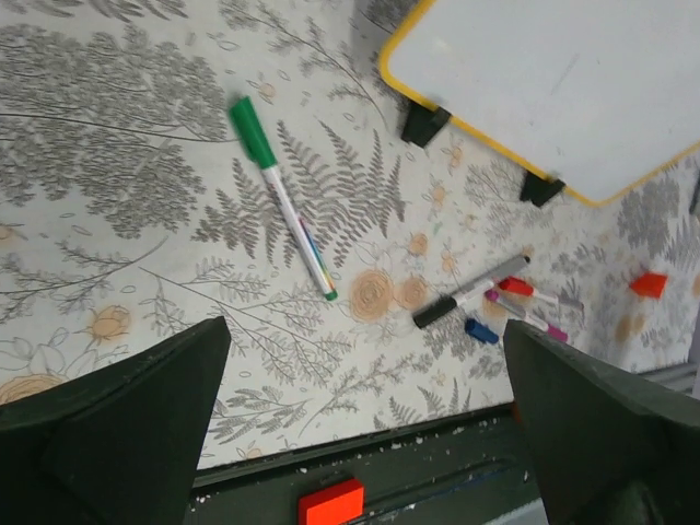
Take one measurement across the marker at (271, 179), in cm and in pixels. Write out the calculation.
Actual size ≈ 13.5 cm
Endpoints: (237, 103), (326, 298)
Apparent size = sqrt((326 - 237)^2 + (298 - 103)^2) = 214 px
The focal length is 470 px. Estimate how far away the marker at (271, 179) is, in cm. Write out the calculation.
Depth = focal length * actual size / apparent size = 470 * 13.5 / 214 = 29.6 cm
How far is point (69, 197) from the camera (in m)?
0.234
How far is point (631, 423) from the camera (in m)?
0.075
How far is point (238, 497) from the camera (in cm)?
31.8
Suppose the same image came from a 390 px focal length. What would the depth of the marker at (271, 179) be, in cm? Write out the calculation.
Depth = focal length * actual size / apparent size = 390 * 13.5 / 214 = 24.6 cm
